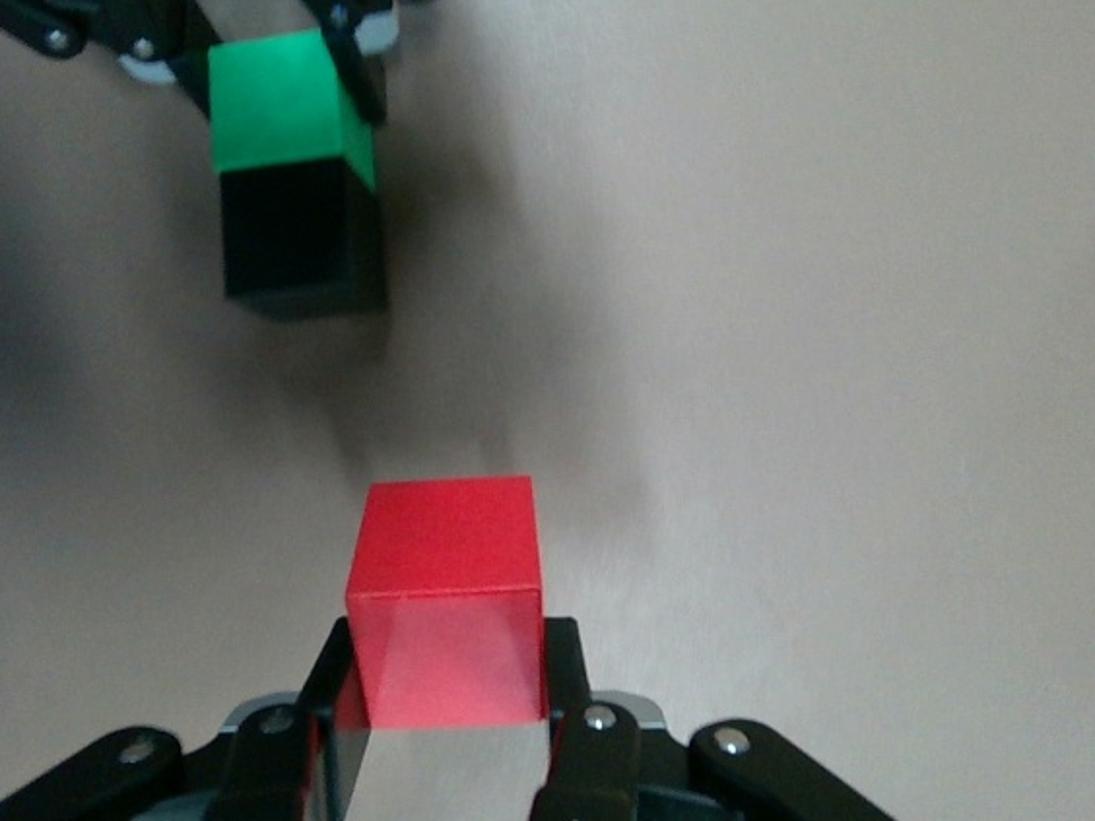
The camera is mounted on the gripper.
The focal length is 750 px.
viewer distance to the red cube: 12.7 centimeters
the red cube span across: 3.3 centimeters
